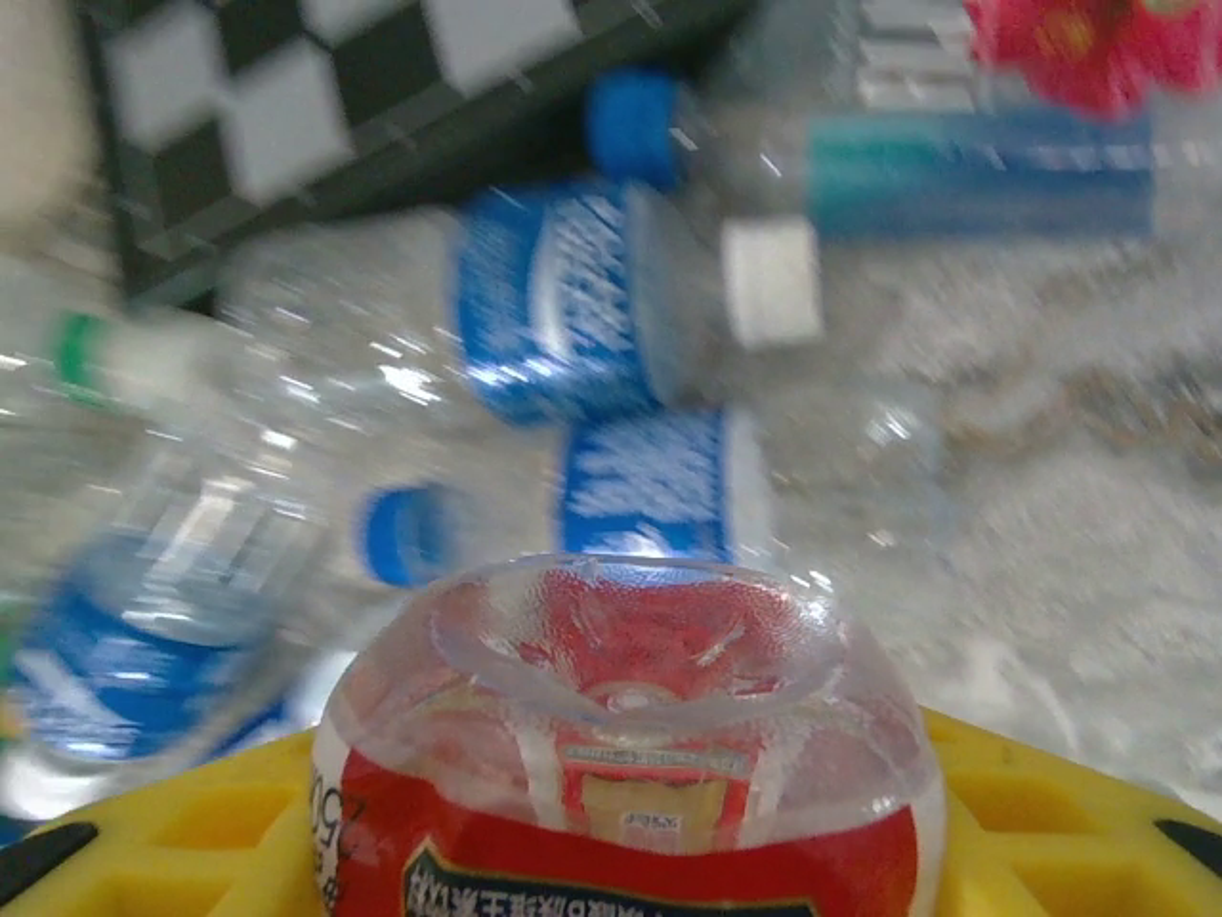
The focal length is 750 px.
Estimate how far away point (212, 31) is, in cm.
25.1
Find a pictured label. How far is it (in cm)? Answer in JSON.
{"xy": [104, 688], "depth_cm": 21.6}
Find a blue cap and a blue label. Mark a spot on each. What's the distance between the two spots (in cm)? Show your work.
Blue cap: pixel (631, 106), depth: about 19.6 cm
Blue label: pixel (545, 258), depth: about 17.8 cm
Offset in the image plane: about 5.0 cm
Depth offset = 19.6 - 17.8 = 1.8 cm
Total distance = sqrt(offset in the image plane^2 + depth offset^2) = sqrt(5.0^2 + 1.8^2) = 5.3 cm
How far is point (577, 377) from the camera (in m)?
0.183
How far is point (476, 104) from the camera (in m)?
0.215
